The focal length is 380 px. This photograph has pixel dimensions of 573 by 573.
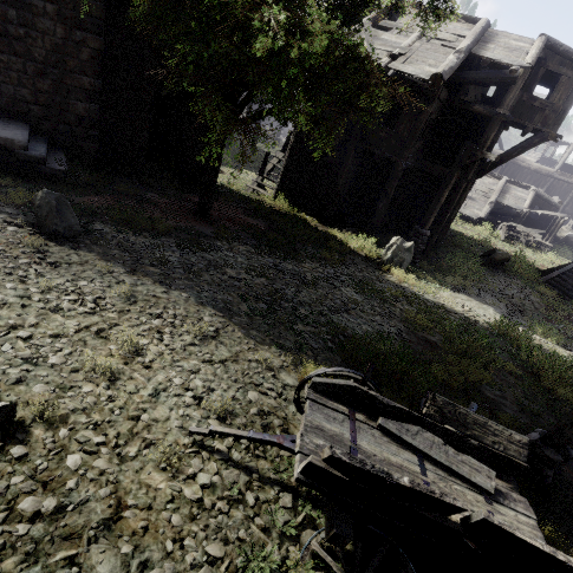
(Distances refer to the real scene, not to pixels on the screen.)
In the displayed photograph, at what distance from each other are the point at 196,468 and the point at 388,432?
7.78ft

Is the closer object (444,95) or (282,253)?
(282,253)

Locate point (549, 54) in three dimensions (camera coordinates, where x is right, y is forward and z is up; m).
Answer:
(11.15, 18.17, 9.78)

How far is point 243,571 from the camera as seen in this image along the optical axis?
3282mm

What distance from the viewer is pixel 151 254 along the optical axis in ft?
29.9

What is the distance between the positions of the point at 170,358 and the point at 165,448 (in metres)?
1.83

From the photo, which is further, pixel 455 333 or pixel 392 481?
pixel 455 333

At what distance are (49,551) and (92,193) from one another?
36.4 feet

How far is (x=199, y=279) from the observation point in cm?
878

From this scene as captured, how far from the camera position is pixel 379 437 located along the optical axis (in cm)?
459

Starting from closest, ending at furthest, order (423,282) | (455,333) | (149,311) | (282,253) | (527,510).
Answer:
(527,510) < (149,311) < (455,333) < (282,253) < (423,282)

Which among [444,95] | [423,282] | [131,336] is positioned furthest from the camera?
[444,95]

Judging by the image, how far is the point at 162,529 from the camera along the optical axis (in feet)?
10.8

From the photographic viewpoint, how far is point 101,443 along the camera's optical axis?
389 cm

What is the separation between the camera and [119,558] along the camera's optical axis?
9.77 ft

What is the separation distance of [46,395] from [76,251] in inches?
183

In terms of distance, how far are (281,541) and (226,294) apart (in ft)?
18.3

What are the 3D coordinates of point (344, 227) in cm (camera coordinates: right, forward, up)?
(280, 1950, 285)

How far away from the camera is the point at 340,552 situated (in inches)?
144

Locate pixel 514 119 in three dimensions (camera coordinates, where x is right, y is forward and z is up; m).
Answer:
(10.40, 19.17, 7.56)

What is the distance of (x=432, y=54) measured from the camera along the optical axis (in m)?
16.8

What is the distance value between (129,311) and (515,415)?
27.5 feet

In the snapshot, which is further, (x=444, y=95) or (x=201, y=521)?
(x=444, y=95)
